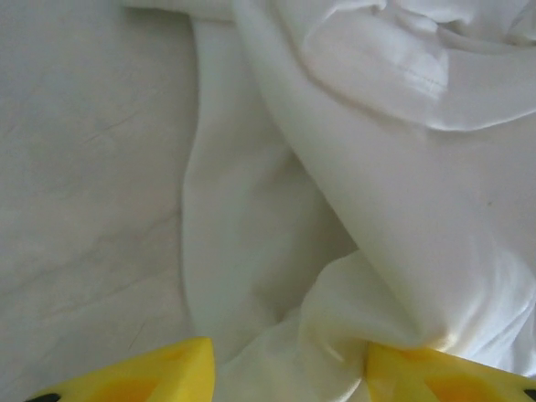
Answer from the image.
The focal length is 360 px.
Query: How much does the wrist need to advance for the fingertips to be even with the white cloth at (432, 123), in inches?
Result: 3.9 in.
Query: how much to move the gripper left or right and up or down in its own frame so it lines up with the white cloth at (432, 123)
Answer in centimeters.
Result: 6.6 cm to the right, then 4.0 cm up.
